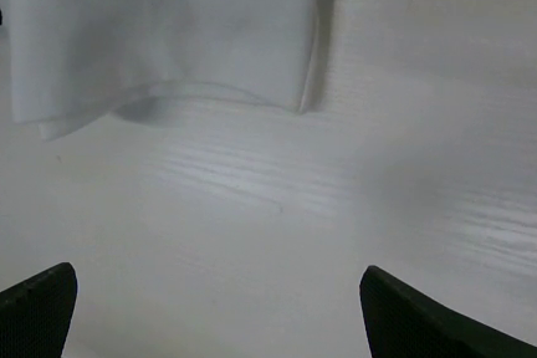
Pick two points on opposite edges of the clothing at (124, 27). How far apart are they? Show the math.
True span ≈ 13.9 cm
Opposite edges: (6, 27), (316, 27)
Span in the image = 316 − 6 = 310 px
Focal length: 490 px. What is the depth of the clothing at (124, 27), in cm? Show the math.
Distance from the camera = focal length × true span / span in the image = 490 × 13.9 / 310 = 22.0 cm
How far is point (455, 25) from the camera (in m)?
0.194
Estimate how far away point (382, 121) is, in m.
0.223
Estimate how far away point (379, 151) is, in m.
0.229
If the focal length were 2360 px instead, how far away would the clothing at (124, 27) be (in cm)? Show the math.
Distance from the camera = focal length × true span / span in the image = 2360 × 13.9 / 310 = 105.8 cm
